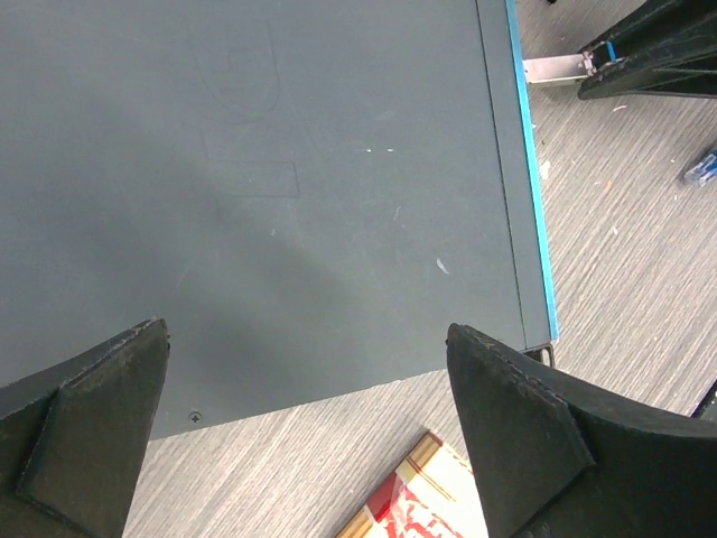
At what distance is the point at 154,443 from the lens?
0.823 feet

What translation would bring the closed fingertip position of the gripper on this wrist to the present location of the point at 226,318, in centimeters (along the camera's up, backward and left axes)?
(-0.4, -6.8, 4.4)

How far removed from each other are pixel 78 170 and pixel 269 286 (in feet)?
0.31

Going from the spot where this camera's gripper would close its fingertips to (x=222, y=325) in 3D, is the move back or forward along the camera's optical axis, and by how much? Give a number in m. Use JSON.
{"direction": "forward", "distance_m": 0.067}

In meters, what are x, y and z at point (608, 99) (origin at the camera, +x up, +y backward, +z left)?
(0.105, -0.314, -0.154)

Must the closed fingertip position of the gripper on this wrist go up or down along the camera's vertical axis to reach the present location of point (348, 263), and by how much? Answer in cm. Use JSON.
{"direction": "up", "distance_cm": 2.1}

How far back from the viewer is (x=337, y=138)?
0.740 ft

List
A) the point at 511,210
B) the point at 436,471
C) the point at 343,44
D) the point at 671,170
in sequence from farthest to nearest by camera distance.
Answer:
the point at 671,170
the point at 436,471
the point at 511,210
the point at 343,44

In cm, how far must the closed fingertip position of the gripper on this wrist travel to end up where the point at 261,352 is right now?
8.1

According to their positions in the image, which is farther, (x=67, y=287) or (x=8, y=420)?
(x=67, y=287)

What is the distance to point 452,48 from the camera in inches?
9.39

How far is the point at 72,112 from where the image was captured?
19.3 cm

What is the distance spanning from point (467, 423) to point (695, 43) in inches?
8.64

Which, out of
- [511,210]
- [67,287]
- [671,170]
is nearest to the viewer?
[67,287]

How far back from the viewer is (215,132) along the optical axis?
21.0 centimetres

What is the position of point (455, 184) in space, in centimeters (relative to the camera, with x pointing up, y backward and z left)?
(4.1, -24.3, -4.7)

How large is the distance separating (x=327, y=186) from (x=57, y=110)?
0.394ft

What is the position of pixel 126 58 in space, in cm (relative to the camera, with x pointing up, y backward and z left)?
(9.0, -19.8, 9.9)

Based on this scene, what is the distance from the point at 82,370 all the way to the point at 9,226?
13.6 cm

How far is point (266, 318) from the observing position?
22.1 centimetres

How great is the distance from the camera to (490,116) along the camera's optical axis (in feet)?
0.81

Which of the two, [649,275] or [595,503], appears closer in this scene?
[595,503]

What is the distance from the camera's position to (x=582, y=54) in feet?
0.92

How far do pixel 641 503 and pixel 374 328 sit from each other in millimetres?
172

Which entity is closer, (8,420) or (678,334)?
(8,420)

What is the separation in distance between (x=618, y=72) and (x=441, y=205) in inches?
4.79

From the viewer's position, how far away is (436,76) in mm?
237
